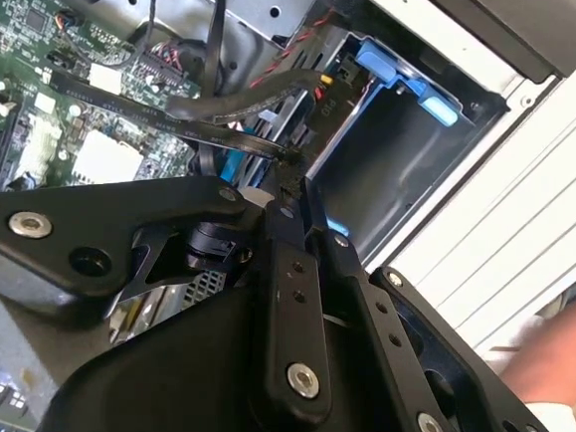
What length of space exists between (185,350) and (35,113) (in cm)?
30.5

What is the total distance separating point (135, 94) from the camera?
289 millimetres

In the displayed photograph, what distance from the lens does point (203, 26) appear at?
277 mm

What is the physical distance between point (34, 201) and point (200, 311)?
3.8cm

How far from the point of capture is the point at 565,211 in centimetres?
36.9

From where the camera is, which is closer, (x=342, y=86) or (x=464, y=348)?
(x=464, y=348)

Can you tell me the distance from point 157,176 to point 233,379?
279 mm

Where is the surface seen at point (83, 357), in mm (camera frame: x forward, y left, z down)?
(63, 33, 23)

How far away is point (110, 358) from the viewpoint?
60mm

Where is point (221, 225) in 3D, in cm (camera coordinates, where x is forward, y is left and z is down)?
(10.3, 1.8, 0.2)

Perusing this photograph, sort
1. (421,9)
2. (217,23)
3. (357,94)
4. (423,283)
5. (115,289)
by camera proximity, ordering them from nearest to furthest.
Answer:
(115,289)
(421,9)
(357,94)
(217,23)
(423,283)

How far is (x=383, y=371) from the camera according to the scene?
0.074 m

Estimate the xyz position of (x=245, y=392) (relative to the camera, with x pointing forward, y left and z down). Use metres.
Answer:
(0.066, 0.007, 0.030)

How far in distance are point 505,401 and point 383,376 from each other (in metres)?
0.033

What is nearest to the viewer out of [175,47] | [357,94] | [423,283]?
[357,94]

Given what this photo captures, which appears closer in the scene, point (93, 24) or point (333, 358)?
point (333, 358)

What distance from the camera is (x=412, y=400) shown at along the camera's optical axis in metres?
0.069

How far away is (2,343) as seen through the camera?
64 millimetres

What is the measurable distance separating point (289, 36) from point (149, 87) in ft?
0.445

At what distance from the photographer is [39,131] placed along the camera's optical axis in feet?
0.986

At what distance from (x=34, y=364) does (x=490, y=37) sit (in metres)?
0.159

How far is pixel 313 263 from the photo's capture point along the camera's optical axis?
0.097 meters

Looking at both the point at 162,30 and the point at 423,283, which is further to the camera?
the point at 423,283
